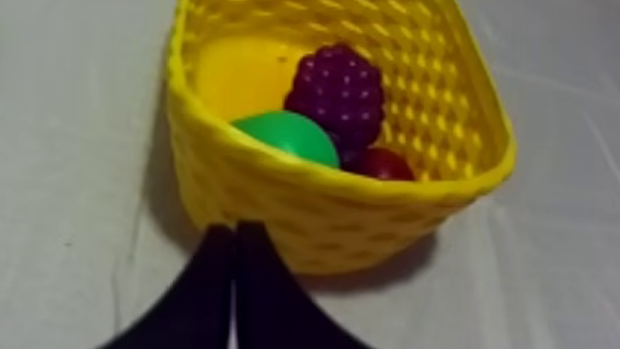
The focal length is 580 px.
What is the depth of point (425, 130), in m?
0.350
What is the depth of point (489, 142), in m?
0.290
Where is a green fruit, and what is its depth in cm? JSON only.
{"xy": [287, 127], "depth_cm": 28.9}
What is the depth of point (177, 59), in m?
0.238
